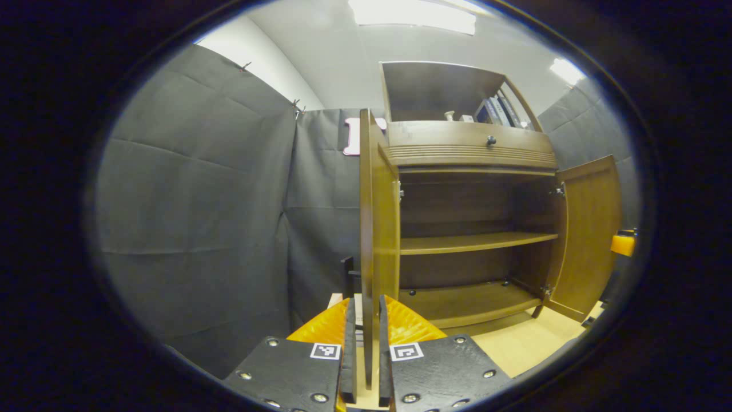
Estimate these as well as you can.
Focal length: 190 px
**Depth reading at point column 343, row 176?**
That's 1.097 m.

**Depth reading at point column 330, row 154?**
That's 1.124 m.

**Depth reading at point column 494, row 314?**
That's 0.408 m.

